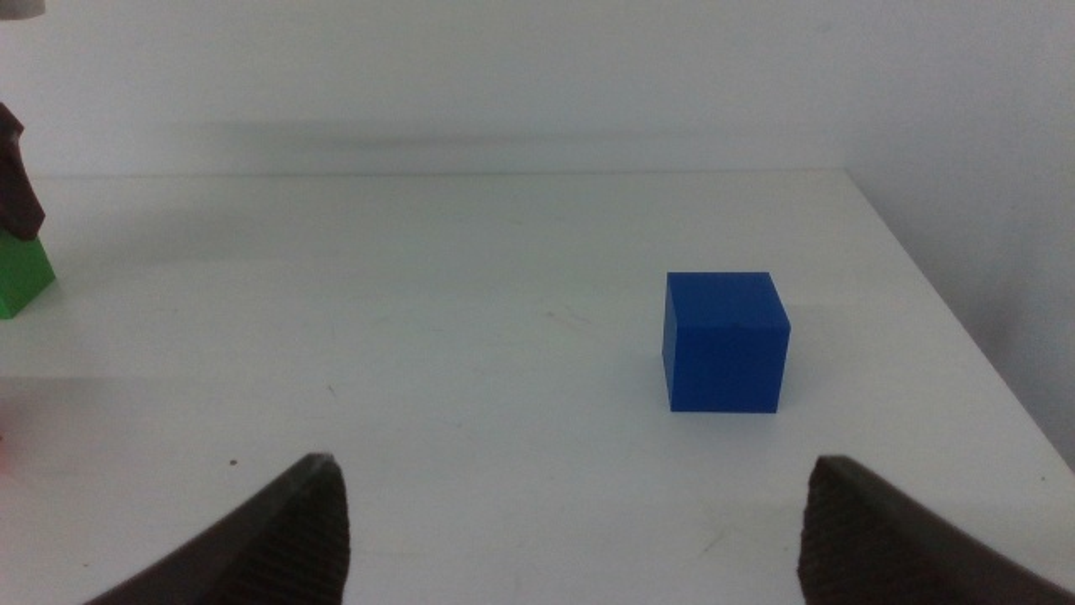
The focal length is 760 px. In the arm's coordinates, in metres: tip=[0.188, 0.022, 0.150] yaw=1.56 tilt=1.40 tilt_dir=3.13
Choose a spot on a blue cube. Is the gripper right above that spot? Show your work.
Blue cube: pixel (726, 318)
Where the gripper would land: below the picture
Error right in the picture ≈ 0.080 m
Error up in the picture ≈ 0.213 m
Picture right, in the arm's axes = (cos(yaw), sin(yaw)) = (cos(1.56), sin(1.56)) = (0.011, 1.000)
Picture up, in the arm's axes = (-sin(yaw), cos(yaw)) = (-1.000, 0.011)
Move = error right × picture right + error up × picture up = 0.080 × (0.011, 1.000) + 0.213 × (-1.000, 0.011) = (-0.212, 0.082) m
Goal = tip + move = (0.188, 0.022) + (-0.212, 0.082) = (-0.024, 0.104) m
Distance to move = √((-0.212)² + 0.082²) = 0.227 m
Lined up (within 0.02 m)? 0.227 ≥ 0.02, so no
